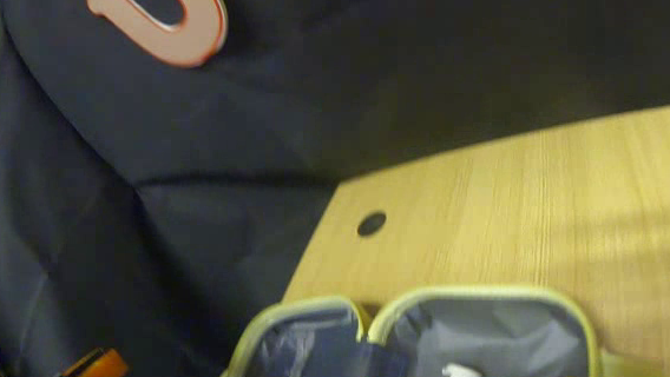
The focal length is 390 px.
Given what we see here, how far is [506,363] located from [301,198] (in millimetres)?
489

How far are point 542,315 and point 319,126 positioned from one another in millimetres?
421

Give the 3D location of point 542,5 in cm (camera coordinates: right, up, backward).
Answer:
(19.3, 22.6, -31.1)

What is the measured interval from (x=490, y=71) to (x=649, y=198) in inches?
10.02

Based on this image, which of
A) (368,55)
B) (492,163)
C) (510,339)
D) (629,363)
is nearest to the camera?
(629,363)

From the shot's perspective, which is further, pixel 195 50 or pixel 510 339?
pixel 195 50

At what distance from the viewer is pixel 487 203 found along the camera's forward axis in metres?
0.476

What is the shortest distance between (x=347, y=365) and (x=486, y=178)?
0.346m

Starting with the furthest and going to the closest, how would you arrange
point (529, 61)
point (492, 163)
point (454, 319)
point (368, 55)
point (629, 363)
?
point (492, 163) → point (368, 55) → point (529, 61) → point (454, 319) → point (629, 363)

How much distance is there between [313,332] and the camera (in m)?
0.422

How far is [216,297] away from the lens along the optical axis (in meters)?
0.920

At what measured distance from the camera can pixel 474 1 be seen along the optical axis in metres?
0.336

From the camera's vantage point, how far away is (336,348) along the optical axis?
0.380 metres

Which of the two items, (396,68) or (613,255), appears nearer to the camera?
(613,255)

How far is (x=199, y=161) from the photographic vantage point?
67.0 cm

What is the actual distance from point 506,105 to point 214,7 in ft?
1.337

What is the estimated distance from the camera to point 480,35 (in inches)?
14.57

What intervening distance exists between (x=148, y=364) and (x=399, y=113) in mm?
914

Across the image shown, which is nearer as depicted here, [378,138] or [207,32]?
[207,32]

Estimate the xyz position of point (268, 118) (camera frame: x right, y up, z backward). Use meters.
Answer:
(-0.106, 0.119, -0.567)

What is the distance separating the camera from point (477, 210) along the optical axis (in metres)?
0.477

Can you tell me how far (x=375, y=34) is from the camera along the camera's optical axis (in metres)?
0.408

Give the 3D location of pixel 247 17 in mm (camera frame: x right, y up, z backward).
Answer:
(-126, 239, -424)
